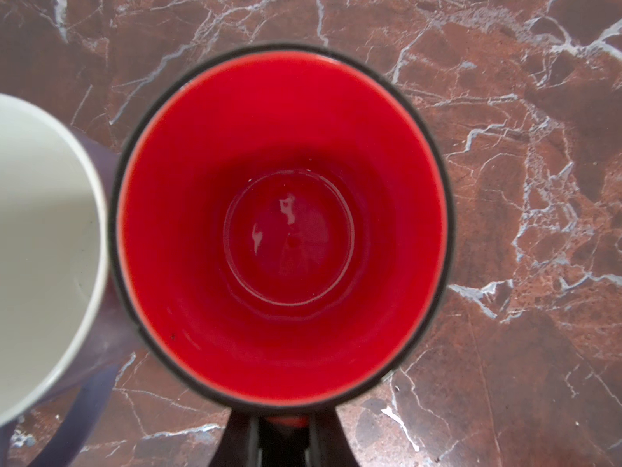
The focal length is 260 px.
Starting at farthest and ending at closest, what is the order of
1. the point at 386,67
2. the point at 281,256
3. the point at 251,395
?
the point at 386,67 > the point at 281,256 > the point at 251,395

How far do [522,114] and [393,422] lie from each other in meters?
0.187

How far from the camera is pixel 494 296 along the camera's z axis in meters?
0.158

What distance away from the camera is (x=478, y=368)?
6.05 inches

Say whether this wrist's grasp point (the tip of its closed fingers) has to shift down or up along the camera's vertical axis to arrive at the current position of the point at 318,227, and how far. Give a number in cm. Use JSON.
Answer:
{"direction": "up", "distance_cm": 5.3}

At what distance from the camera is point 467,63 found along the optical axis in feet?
0.563

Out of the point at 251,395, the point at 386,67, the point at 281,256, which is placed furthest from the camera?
the point at 386,67

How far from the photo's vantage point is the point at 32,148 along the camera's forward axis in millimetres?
83

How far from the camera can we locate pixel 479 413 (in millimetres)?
151

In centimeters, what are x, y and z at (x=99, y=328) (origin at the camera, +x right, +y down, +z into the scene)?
(-5.7, 2.4, 6.6)

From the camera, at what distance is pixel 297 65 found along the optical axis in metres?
0.072

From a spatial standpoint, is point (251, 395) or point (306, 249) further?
point (306, 249)

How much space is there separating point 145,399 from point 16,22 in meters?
0.242

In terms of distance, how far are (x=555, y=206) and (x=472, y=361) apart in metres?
0.099

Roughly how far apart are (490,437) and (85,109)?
0.299 m

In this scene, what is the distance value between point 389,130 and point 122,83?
176 mm

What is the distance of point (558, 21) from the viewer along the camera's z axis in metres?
0.178

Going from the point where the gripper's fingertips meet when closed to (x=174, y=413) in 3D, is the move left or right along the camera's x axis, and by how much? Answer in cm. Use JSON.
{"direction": "left", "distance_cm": 7.0}

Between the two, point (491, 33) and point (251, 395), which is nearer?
point (251, 395)

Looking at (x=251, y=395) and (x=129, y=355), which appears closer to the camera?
(x=251, y=395)

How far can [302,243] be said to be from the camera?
0.141 m

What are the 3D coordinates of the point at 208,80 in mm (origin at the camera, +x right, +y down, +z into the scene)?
(-28, -39, 69)

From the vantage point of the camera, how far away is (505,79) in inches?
6.77

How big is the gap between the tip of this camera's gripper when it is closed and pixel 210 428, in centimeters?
8.5

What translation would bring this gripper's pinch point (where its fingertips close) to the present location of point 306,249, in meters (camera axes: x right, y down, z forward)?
(0.004, -0.042, 0.045)

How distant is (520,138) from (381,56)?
9.7 centimetres

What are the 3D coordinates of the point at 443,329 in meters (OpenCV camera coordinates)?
(0.074, 0.051, 0.155)
